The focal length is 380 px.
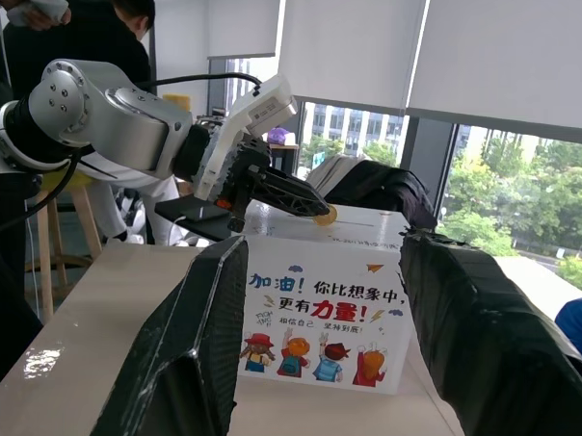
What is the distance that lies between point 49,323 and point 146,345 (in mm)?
440

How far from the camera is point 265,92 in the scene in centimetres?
28.1

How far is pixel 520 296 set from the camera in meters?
0.065

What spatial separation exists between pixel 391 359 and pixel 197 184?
0.233 metres

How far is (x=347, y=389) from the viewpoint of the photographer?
0.353 meters

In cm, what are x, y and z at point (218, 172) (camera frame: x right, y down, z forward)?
(-5.6, -3.5, 29.1)

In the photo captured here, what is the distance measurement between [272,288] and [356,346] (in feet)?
0.306

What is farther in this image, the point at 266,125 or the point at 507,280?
the point at 266,125

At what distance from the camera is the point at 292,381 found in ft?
1.169

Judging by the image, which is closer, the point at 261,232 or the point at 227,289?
the point at 227,289

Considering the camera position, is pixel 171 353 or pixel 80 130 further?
pixel 80 130

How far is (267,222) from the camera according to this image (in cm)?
34.6

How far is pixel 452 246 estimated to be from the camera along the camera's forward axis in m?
0.081

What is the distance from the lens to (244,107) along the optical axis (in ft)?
0.929

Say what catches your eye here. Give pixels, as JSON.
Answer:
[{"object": "person", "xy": [77, 28]}]

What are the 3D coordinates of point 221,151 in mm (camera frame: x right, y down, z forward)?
(-53, -50, 286)

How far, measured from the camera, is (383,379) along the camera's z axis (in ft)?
1.146

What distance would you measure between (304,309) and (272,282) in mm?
39
